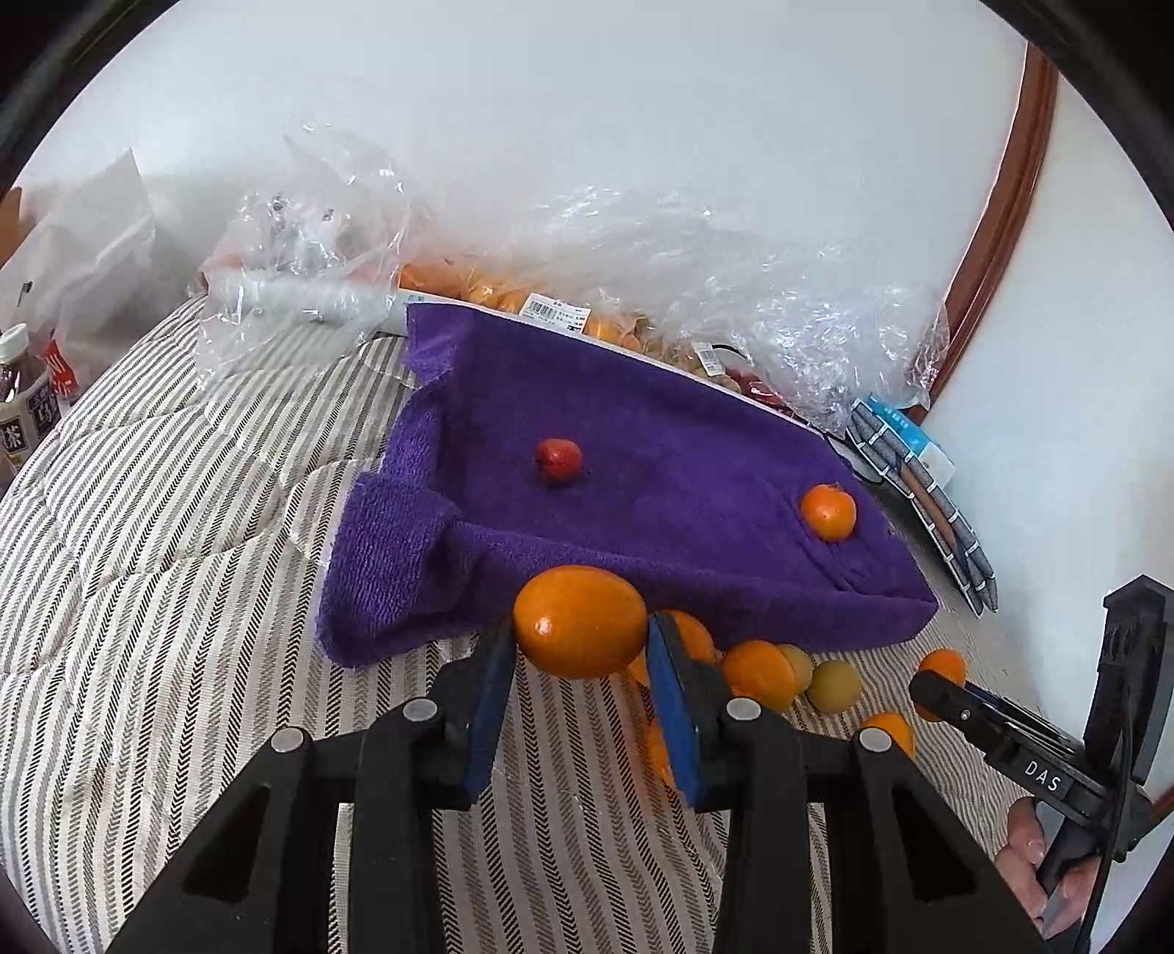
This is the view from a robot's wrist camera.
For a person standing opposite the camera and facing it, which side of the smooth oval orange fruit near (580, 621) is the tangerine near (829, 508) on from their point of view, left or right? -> left
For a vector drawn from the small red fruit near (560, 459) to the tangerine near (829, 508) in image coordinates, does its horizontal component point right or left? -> right
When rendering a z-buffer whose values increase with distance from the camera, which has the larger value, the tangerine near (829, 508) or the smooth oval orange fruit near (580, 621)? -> the tangerine
